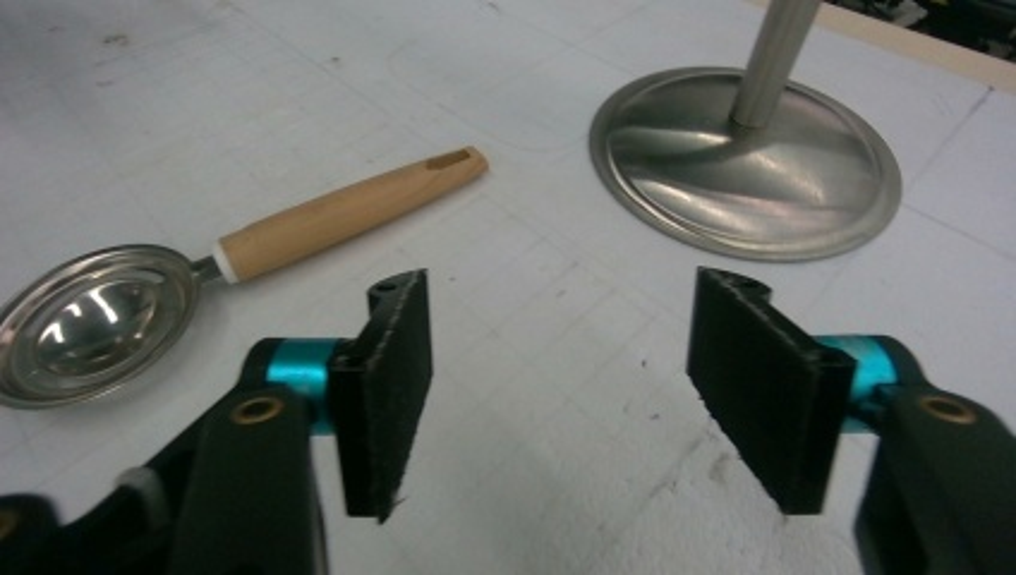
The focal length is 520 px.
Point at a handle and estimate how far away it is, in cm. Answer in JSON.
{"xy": [283, 238], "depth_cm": 20.5}
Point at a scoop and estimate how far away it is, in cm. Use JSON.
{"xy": [94, 322], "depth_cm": 18.7}
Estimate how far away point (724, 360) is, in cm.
9.1
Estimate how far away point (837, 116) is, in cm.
26.1
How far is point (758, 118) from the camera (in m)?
0.244
